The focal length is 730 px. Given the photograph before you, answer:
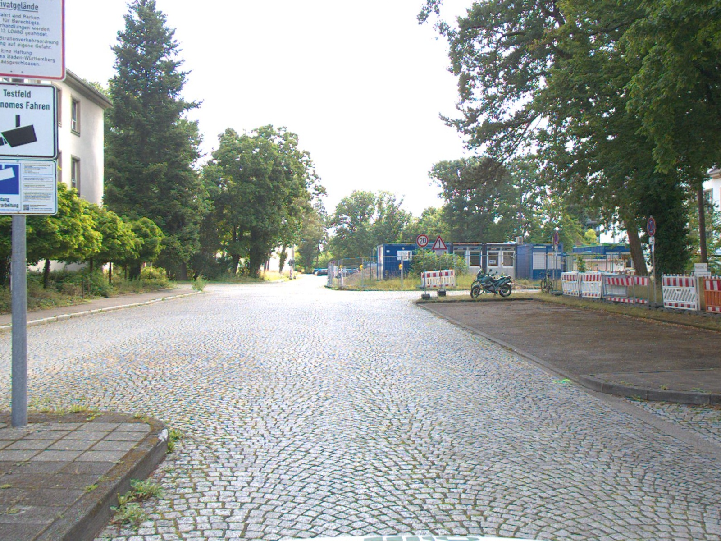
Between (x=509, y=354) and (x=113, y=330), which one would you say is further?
(x=113, y=330)

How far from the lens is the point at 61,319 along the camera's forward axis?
920 inches

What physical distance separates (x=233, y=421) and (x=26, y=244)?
19.6m

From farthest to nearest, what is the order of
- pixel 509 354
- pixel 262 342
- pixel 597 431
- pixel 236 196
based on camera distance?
1. pixel 236 196
2. pixel 262 342
3. pixel 509 354
4. pixel 597 431

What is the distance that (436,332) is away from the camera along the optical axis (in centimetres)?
1838

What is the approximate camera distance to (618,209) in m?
32.6

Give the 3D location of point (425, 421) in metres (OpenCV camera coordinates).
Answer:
(0.66, 1.48, 7.45)

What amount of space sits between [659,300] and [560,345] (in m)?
11.2

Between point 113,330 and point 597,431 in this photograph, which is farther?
point 113,330

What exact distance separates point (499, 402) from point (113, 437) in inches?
185

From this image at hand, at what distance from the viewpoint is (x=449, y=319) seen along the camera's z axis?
2376cm

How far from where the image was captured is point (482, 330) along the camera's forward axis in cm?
1898

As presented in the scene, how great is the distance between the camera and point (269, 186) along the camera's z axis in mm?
78839

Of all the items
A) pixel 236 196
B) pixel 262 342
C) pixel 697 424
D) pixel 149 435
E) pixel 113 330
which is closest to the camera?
pixel 149 435

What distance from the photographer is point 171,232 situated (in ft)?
155

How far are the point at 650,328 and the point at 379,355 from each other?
27.6 ft

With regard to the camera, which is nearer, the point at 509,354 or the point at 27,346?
the point at 509,354

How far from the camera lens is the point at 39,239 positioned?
963 inches

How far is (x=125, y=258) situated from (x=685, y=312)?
27.7m

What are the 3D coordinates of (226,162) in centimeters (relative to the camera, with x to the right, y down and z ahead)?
(-1441, -1115, 7903)

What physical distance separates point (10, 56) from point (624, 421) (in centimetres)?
675

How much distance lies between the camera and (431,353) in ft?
44.8

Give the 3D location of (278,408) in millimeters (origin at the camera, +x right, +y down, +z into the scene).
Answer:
(-884, 1428, 7926)
